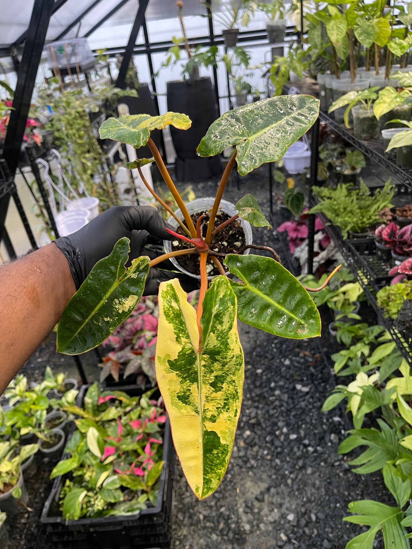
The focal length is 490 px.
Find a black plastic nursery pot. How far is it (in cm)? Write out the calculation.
Pixel: (201, 122)
Endpoints: (191, 81), (195, 179)
Apparent size = √((195 − 191)² + (179 − 81)²) = 98 px
Physical size ≈ 41.9 cm
Distance from the camera = focal length × physical size / apparent size = 490 × 41.9 / 98 = 209.5 cm
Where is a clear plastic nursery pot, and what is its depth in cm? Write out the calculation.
Pixel: (199, 208)
Endpoints: (164, 245), (237, 212)
Apparent size = √((237 − 164)² + (245 − 212)²) = 80 px
Physical size ≈ 9.6 cm
Distance from the camera = focal length × physical size / apparent size = 490 × 9.6 / 80 = 58.8 cm
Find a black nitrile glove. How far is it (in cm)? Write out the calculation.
Pixel: (111, 233)
Endpoints: (55, 240), (195, 279)
Apparent size = √((195 − 55)² + (279 − 240)²) = 145 px
Physical size ≈ 18.3 cm
Distance from the camera = focal length × physical size / apparent size = 490 × 18.3 / 145 = 61.8 cm
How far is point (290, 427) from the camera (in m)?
0.91
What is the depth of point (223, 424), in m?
0.39
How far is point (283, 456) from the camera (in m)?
0.86
